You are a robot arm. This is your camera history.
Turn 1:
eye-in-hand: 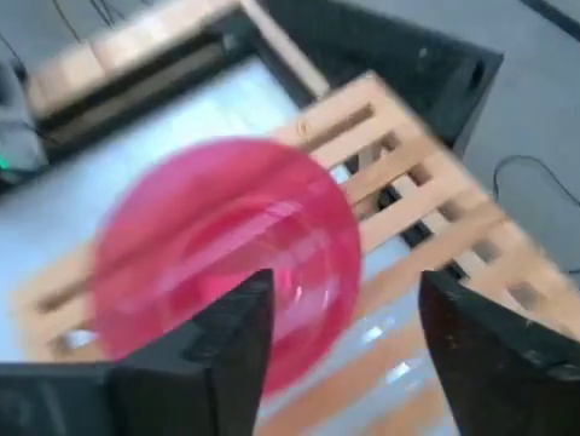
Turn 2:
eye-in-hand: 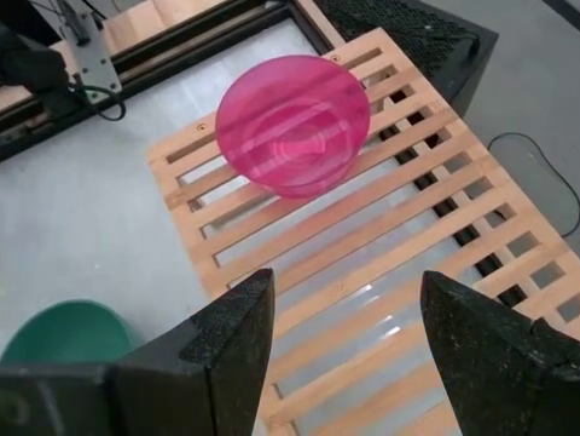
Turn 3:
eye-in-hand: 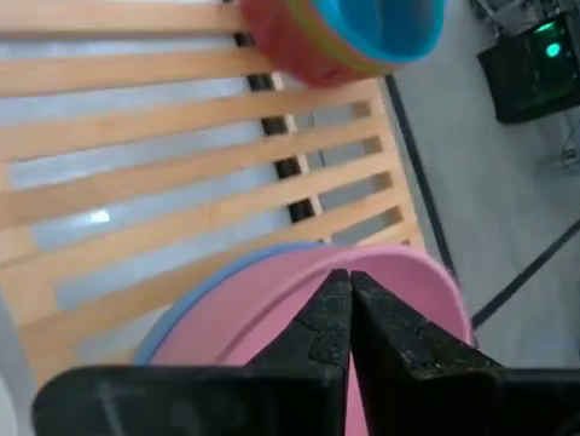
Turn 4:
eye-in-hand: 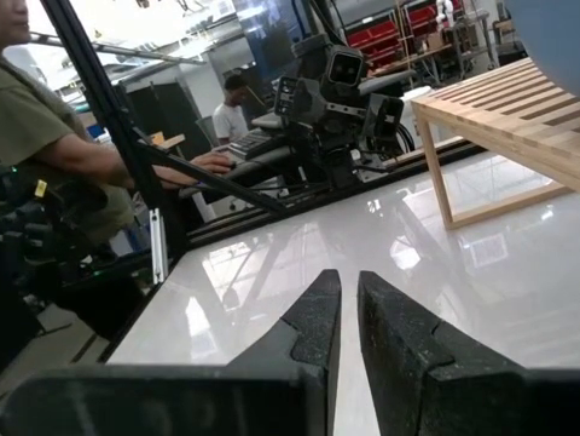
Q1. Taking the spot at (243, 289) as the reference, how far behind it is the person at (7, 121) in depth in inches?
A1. Roughly 11.6 inches farther from the camera.

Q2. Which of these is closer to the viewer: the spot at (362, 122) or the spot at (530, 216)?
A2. The spot at (530, 216).

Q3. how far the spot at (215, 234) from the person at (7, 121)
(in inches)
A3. Close to 19.9 inches.

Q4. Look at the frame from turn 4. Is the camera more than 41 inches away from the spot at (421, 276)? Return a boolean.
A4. false

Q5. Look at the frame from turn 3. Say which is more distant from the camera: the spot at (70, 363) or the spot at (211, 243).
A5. The spot at (211, 243) lies farther out.

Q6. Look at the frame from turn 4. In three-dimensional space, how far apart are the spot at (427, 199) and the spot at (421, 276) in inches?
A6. Approximately 8.8 inches.

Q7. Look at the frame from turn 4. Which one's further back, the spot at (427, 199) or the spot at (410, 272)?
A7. It would be the spot at (427, 199).

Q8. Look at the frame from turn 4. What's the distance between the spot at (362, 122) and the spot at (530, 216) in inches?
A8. About 10.7 inches apart.

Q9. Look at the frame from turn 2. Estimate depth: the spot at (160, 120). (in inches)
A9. Depth: 23.4 inches.

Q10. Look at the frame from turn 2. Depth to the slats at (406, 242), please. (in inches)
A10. The depth is 11.6 inches.

